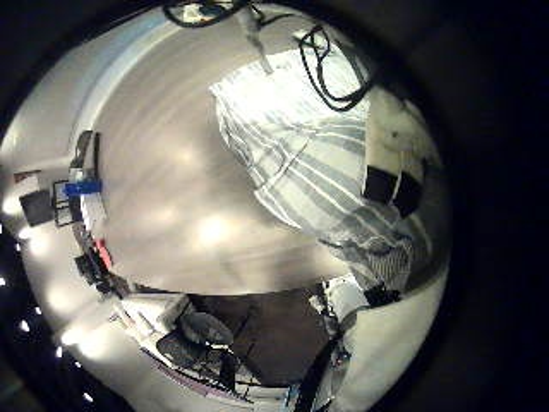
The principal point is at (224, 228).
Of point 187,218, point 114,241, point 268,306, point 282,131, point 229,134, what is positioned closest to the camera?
point 282,131

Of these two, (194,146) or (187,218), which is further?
(187,218)

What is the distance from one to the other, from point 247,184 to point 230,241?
12.8cm

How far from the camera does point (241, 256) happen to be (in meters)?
0.289

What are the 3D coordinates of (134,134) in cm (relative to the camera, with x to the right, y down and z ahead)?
(-31.4, -33.2, 32.8)

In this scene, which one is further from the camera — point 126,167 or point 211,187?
point 126,167

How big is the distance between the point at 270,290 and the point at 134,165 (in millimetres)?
562

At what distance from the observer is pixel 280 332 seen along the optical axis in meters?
1.218

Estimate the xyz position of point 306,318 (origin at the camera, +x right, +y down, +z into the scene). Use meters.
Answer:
(0.889, 0.970, 1.043)

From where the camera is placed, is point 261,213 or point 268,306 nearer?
point 261,213

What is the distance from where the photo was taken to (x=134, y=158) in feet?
1.152

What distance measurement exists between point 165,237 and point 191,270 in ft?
0.414

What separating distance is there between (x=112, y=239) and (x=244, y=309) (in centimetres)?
143.4

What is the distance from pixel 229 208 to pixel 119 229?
0.555m

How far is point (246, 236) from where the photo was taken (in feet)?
0.891

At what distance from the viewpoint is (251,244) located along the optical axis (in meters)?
0.272

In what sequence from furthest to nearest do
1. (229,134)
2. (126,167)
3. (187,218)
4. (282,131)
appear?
(126,167) > (187,218) > (229,134) > (282,131)

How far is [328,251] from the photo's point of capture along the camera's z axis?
21.1 centimetres

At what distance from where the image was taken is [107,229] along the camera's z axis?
1.903 ft

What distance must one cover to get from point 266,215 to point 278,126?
0.169 m

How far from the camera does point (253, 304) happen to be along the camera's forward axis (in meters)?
1.252

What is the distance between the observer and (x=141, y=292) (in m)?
2.049

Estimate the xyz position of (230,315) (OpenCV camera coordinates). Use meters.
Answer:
(0.090, 1.086, 1.419)
